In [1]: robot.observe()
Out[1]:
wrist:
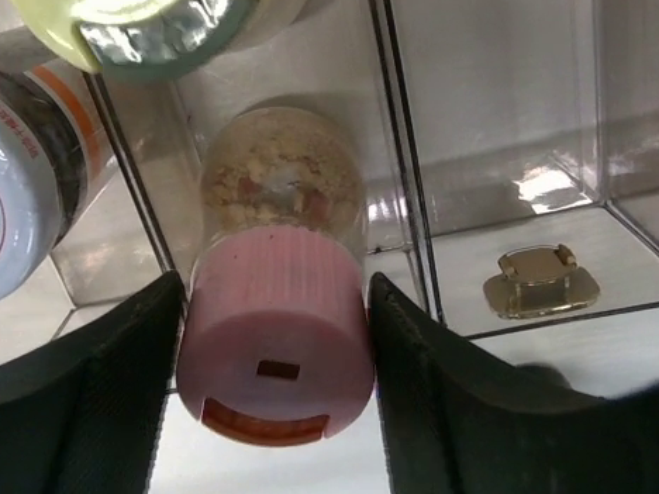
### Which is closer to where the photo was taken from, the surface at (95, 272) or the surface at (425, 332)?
surface at (425, 332)

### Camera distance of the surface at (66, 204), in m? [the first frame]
0.135

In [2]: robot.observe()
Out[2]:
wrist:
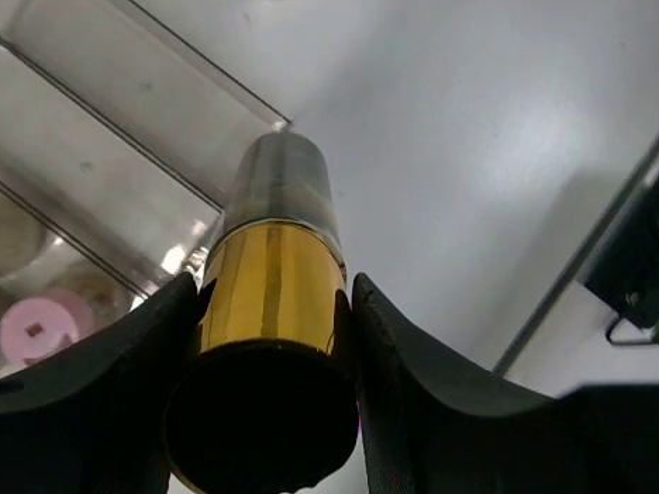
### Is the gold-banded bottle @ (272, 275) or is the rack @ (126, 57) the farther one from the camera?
rack

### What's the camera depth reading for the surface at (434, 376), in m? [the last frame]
0.081

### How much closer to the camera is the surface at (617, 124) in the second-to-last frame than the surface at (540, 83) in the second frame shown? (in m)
0.261

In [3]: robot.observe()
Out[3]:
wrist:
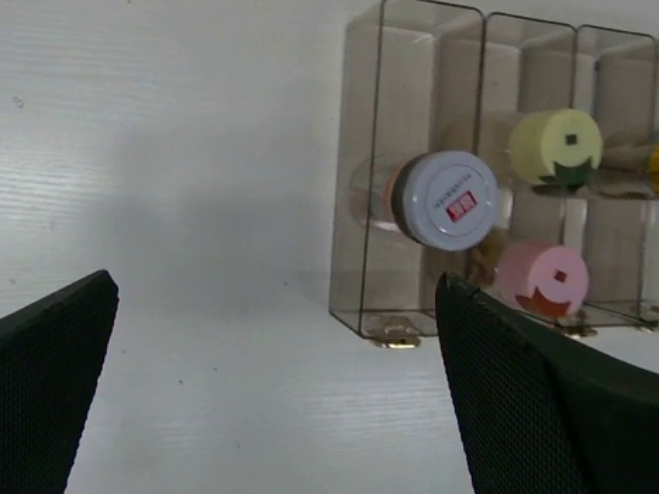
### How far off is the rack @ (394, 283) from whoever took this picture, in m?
0.444

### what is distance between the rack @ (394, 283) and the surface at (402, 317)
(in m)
0.034

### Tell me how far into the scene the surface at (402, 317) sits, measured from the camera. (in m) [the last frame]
0.420

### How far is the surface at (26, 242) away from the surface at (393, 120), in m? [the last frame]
0.277

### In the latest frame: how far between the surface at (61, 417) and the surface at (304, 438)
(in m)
0.340

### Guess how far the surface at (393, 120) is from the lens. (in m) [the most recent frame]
0.428

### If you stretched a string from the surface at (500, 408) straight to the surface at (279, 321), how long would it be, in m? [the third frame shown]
0.320

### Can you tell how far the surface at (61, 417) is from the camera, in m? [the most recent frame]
0.114

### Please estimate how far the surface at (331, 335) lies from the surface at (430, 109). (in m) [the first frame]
0.122

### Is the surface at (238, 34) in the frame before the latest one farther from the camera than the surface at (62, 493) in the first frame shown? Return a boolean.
True

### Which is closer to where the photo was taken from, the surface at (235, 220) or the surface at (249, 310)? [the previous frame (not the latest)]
surface at (249, 310)

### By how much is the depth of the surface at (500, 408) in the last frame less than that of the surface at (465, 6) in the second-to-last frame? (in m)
0.357

